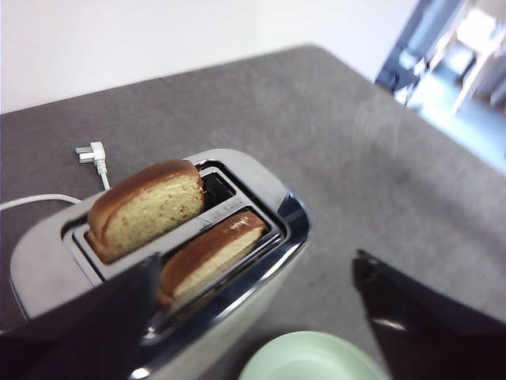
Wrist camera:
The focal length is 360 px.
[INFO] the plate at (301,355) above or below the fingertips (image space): Below.
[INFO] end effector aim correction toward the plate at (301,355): Right by 2.1 inches / down by 11.1 inches.
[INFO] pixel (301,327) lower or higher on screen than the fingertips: Lower.
